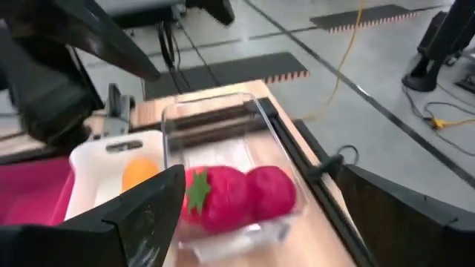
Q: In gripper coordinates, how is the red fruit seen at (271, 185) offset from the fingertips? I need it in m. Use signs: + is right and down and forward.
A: (0.023, 0.090, 0.134)
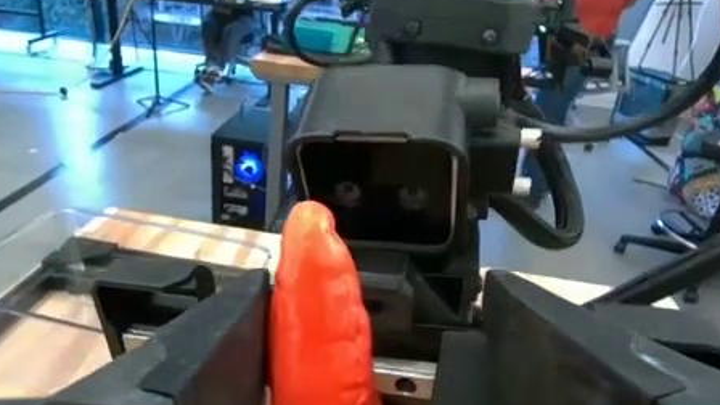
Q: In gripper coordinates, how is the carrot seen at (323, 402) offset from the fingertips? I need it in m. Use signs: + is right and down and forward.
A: (-0.011, 0.009, -0.022)
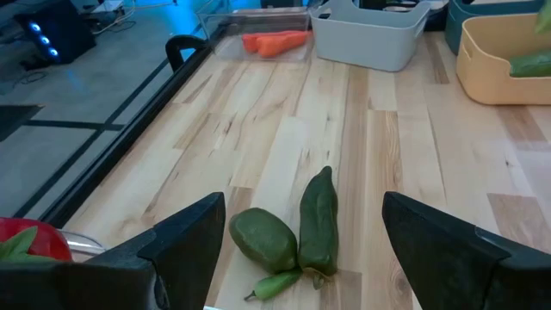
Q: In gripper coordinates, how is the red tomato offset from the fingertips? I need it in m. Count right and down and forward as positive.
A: (-0.143, 0.047, 0.036)
